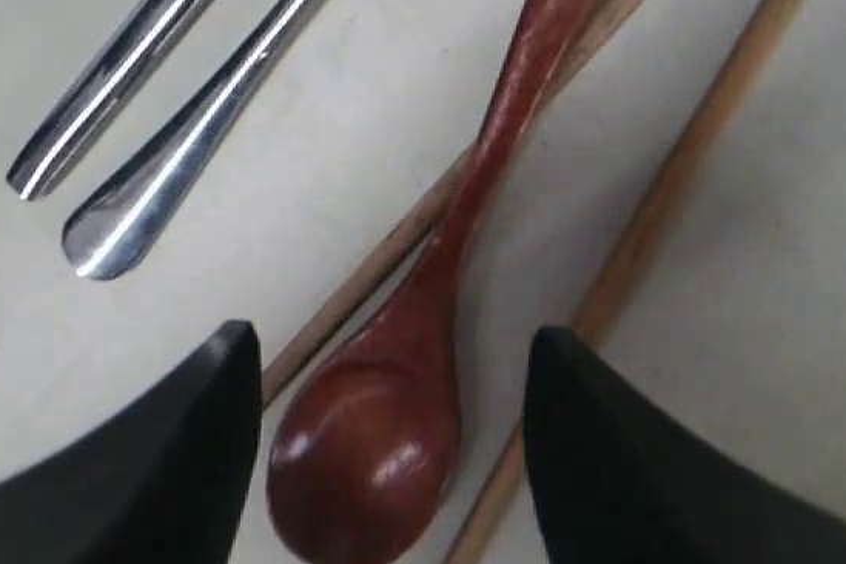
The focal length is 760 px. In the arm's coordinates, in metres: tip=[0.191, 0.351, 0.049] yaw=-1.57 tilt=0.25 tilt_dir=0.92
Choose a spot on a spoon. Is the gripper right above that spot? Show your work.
Spoon: pixel (384, 466)
Where the gripper would land: (420, 298)
Offset right in the picture ≈ -0.005 m
Offset up in the picture ≈ -0.034 m
Picture right, in the arm's axes = (cos(yaw), sin(yaw)) = (cos(-1.57), sin(-1.57)) = (0.001, -1.000)
Picture up, in the arm's axes = (-sin(yaw), cos(yaw)) = (1.000, 0.001)
Move = offset right × picture right + offset up × picture up = -0.005 × (0.001, -1.000) + (-0.034) × (1.000, 0.001) = (-0.034, 0.005) m
Goal = tip + move = (0.191, 0.351) + (-0.034, 0.005) = (0.157, 0.356) m
Distance to move = √((-0.034)² + 0.005²) = 0.034 m
Lined up (within 0.02 m)? 0.034 ≥ 0.02, so no
